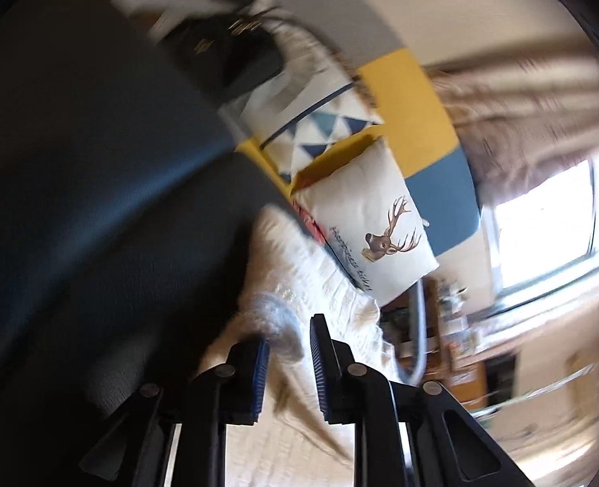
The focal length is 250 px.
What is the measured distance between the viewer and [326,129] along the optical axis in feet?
1.908

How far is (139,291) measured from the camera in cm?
12.4

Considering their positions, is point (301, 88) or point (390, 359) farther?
point (301, 88)

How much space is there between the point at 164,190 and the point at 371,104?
613 millimetres

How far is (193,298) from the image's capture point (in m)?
0.152

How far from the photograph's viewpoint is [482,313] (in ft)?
4.335

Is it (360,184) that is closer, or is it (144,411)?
(144,411)

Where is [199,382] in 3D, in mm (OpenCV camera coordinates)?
(-33, 46, 68)

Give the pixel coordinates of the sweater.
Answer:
(316,279)

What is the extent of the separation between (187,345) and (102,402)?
6.9cm

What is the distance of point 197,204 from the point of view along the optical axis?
0.606 feet

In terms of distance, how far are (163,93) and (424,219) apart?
845 millimetres

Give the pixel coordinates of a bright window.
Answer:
(544, 214)

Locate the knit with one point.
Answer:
(279,324)

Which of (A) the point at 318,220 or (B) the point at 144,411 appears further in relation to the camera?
(A) the point at 318,220

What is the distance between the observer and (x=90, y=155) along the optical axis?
11.6cm

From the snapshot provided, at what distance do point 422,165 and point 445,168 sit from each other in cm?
9.8

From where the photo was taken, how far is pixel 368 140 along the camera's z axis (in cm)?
68.0

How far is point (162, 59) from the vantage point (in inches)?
7.63

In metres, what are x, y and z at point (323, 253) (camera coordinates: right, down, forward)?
(0.026, 0.010, 0.269)
